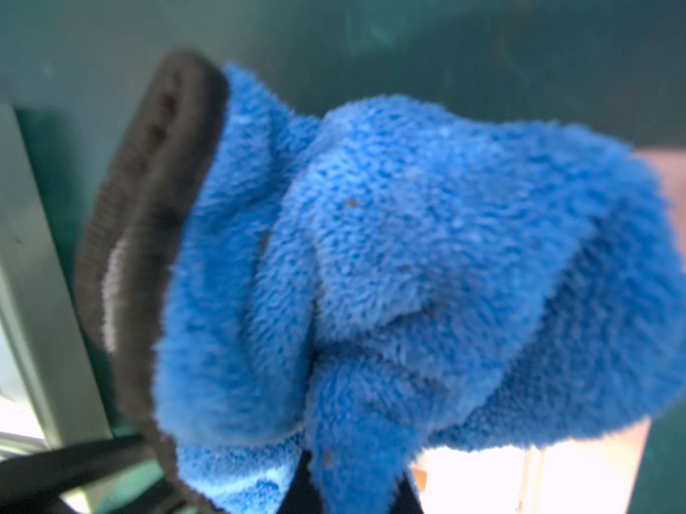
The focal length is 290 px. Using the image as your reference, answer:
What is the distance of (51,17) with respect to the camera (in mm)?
99

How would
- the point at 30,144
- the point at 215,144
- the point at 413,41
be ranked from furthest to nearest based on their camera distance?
the point at 30,144 → the point at 413,41 → the point at 215,144

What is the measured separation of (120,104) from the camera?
104 millimetres

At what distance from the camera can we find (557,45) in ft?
0.260

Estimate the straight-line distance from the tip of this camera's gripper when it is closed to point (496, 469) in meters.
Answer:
0.077

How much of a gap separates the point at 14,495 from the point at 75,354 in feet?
0.202

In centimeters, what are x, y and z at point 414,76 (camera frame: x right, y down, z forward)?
(2.2, -5.1, 8.7)

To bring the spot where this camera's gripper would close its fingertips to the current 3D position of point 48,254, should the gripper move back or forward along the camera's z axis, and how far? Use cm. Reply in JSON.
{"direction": "forward", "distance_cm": 2.8}

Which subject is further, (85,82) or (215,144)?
(85,82)

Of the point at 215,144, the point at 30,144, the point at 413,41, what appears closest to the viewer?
the point at 215,144

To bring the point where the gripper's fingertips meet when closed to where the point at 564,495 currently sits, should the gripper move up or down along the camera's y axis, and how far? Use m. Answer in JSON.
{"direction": "down", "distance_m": 0.041}

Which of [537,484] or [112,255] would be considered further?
[537,484]

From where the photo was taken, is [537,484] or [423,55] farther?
[537,484]

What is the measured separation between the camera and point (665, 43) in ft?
0.248

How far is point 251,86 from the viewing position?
6.1 cm

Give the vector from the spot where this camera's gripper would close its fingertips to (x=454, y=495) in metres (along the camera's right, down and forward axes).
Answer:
(0.051, 0.050, 0.034)

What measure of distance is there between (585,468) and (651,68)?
12.8 centimetres

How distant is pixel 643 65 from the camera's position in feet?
0.254

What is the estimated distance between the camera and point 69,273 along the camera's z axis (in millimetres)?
129

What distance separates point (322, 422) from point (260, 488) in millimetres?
43

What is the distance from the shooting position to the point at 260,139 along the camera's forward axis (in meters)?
0.061

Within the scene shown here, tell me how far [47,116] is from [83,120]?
17 millimetres

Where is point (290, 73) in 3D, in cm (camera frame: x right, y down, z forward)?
(-1.7, -5.6, 9.2)

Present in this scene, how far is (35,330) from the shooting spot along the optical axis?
0.407 ft

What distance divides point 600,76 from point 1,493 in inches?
8.31

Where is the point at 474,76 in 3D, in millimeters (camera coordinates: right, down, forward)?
(39, -50, 84)
